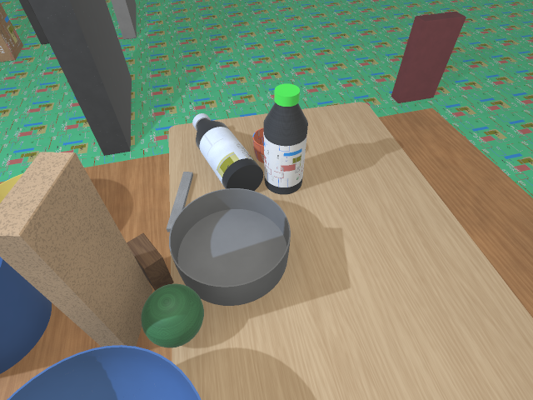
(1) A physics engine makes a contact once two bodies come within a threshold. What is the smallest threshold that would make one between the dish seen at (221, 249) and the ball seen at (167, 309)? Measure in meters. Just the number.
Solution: 0.005
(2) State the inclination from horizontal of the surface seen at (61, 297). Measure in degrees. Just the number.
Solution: 90
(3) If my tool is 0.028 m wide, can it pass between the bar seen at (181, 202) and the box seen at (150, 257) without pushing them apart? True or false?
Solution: true
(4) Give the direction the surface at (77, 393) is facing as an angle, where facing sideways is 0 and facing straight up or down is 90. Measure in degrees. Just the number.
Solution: 28
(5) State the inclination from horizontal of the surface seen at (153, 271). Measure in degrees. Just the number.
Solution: 90
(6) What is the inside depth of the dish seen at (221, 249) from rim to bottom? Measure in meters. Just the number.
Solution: 0.038
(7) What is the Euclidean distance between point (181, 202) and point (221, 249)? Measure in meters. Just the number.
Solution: 0.101
